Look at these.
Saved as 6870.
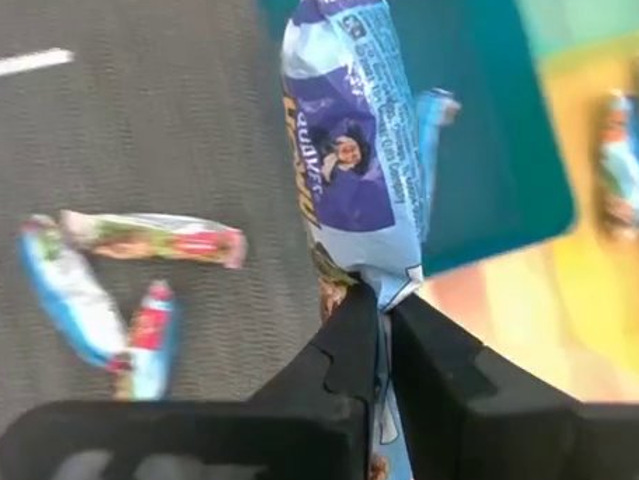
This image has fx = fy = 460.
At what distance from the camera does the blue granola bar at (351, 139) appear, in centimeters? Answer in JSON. {"answer_cm": 9}
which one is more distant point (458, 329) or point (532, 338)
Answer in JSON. {"answer": "point (532, 338)"}
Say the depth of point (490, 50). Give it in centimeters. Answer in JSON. {"answer_cm": 37}
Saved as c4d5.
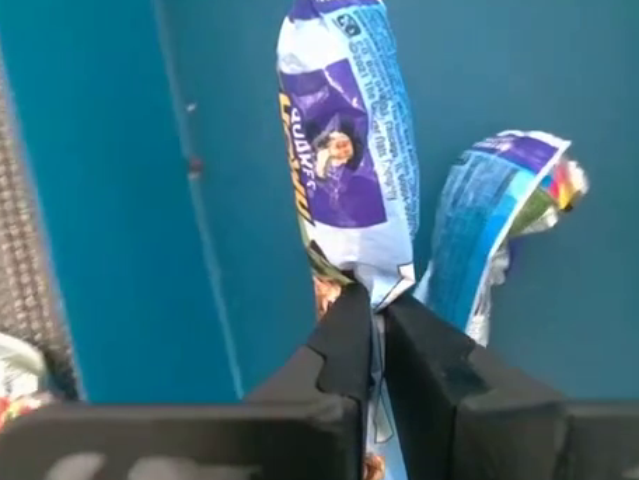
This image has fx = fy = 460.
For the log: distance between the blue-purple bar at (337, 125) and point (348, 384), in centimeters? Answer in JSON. {"answer_cm": 5}
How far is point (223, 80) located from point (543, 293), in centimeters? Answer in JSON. {"answer_cm": 13}
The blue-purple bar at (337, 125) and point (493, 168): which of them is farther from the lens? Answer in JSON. {"answer": "point (493, 168)"}
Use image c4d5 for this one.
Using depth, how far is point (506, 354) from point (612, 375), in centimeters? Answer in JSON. {"answer_cm": 3}
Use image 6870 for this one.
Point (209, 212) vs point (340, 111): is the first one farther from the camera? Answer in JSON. {"answer": true}
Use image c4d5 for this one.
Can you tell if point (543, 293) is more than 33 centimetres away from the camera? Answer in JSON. {"answer": false}
